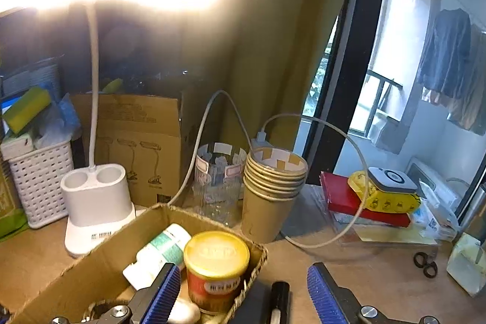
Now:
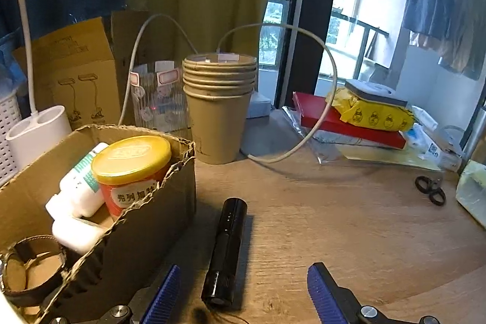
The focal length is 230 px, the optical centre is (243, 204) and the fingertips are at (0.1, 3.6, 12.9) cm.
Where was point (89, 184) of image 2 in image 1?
[167, 261]
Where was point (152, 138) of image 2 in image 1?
[231, 238]
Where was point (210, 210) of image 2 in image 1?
[259, 286]
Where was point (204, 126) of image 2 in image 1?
[259, 216]
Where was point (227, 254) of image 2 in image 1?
out of view
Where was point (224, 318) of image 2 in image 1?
out of view
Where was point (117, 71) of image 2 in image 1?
[181, 149]
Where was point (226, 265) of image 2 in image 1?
out of view
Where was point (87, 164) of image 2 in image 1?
[165, 243]
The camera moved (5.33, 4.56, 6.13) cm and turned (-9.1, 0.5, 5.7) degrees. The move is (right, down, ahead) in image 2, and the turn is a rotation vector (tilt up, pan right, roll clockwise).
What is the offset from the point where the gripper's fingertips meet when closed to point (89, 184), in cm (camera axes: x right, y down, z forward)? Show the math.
Same point in image 1: (167, 261)
Lens distortion: too large to triangulate
Depth ~ 15.0 cm
Right of the camera ~ -12.1 cm
Down from the camera ~ -1.6 cm
From the fingertips = (right, down, depth) - fingertips = (-12.1, -1.6, 15.0) - (0.1, 3.6, 12.9) = (-12.2, -5.2, 2.1) cm
Between the fingers? no
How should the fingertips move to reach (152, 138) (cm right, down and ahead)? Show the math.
Same point in image 1: (231, 238)
Lens distortion: too large to triangulate
Depth ~ 14.9 cm
Right of the camera ~ -6.4 cm
Down from the camera ~ -4.7 cm
From the fingertips = (right, down, depth) - fingertips = (-6.4, -4.7, 14.9) - (0.1, 3.6, 12.9) = (-6.5, -8.3, 2.0) cm
Between the fingers? no
